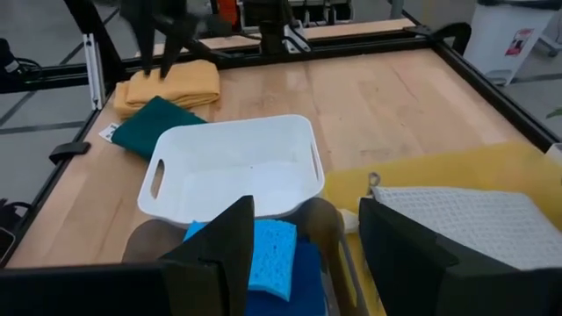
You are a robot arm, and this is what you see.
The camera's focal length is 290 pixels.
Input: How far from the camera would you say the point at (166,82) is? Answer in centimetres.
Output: 56.2 centimetres
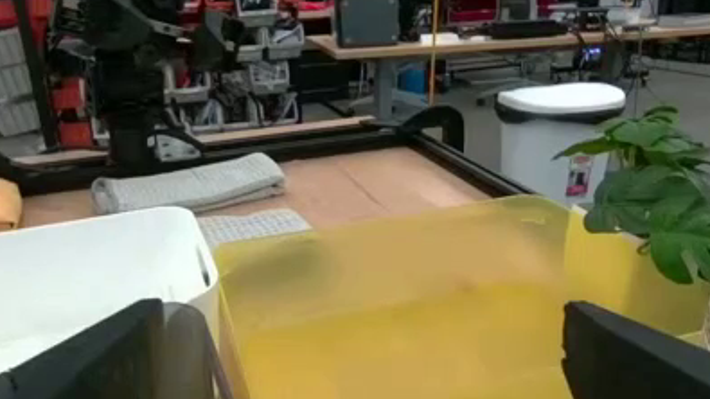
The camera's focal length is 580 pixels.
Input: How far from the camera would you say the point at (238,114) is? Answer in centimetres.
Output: 241.9 centimetres
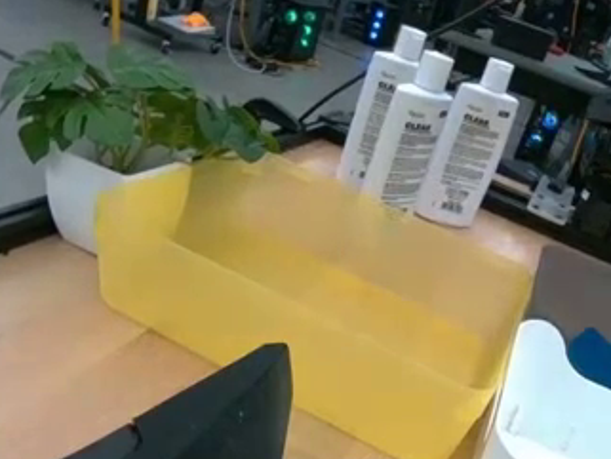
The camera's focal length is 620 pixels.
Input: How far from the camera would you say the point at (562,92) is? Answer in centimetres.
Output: 100.4 centimetres
